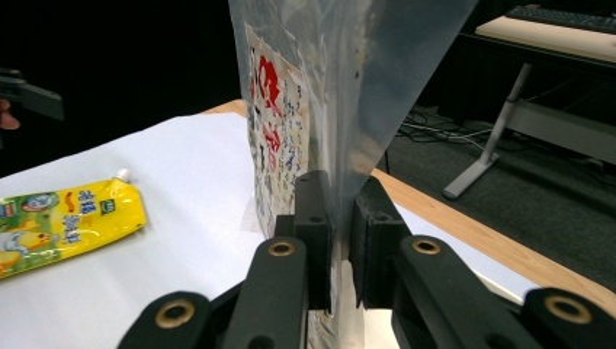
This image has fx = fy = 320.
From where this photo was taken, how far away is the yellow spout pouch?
16.2 inches
